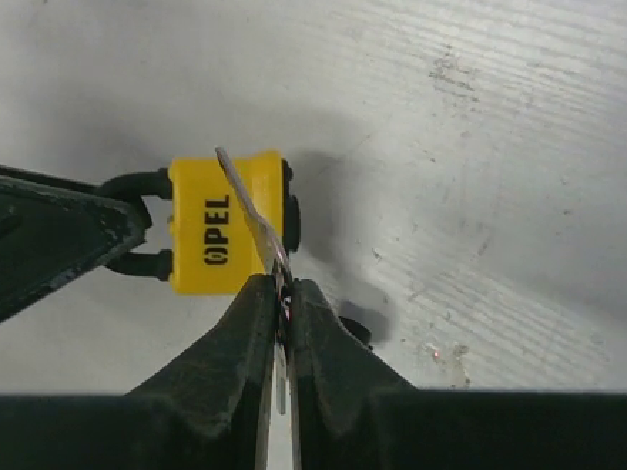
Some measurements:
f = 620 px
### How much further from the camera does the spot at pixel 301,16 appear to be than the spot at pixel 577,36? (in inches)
1.5 in

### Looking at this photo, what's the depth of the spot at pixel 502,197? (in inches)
7.8 in

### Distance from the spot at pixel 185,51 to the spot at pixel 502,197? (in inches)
5.3 in

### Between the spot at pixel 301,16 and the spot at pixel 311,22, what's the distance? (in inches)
0.2 in

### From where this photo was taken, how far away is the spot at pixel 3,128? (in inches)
12.0 in

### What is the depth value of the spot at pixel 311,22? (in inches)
8.6 in

